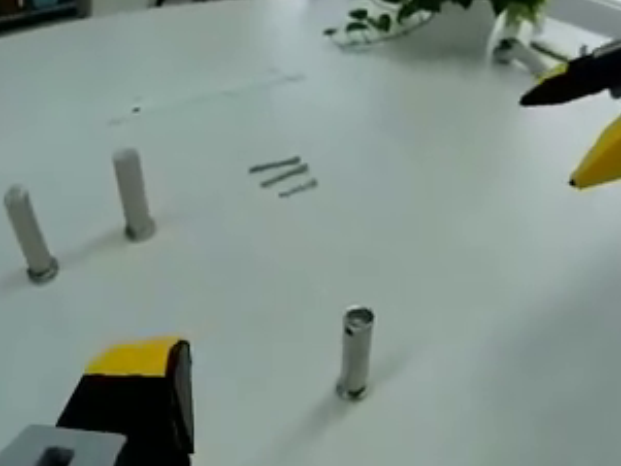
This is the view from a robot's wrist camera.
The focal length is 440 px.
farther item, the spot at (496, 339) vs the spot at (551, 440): The spot at (496, 339)
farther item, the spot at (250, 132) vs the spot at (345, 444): The spot at (250, 132)
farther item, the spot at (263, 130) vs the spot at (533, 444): The spot at (263, 130)
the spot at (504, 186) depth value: 40 cm
